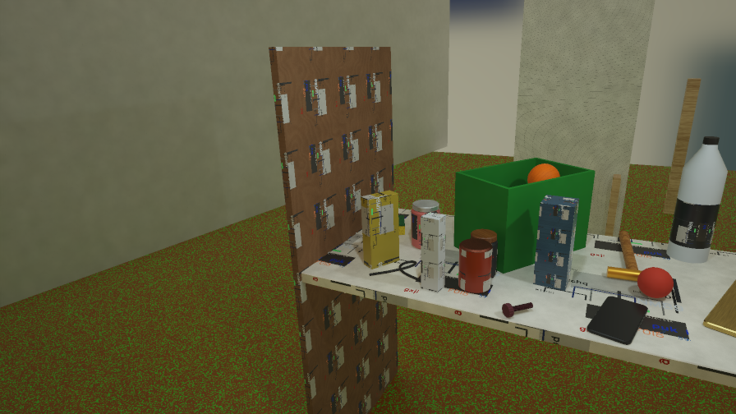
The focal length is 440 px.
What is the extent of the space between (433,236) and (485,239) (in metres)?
0.14

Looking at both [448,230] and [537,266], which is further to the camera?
[448,230]

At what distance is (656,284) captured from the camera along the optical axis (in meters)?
0.93

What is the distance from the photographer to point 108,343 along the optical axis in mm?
2132

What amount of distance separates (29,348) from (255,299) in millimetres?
1073

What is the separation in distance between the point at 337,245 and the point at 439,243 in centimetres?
40.0

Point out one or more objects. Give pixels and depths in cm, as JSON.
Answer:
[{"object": "box", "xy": [380, 228], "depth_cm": 112.9}, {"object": "can", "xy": [475, 265], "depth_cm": 98.5}, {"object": "bottle", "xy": [697, 204], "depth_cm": 106.6}, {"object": "hammer", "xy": [628, 261], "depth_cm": 108.1}]

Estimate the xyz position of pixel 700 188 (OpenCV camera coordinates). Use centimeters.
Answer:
(79.7, -4.4, 105.4)

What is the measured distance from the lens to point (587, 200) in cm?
117.1

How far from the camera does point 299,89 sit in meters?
1.05

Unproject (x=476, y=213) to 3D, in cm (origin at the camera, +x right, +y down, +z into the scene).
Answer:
(28.4, 1.6, 114.6)

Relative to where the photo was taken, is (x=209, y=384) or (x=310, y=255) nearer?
(x=310, y=255)

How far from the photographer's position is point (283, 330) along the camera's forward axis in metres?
2.17

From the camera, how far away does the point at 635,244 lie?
1228 millimetres

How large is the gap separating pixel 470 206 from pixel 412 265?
0.22 meters

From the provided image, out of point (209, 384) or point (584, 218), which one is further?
point (209, 384)

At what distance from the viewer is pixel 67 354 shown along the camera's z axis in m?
2.06

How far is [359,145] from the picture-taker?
1.34 meters
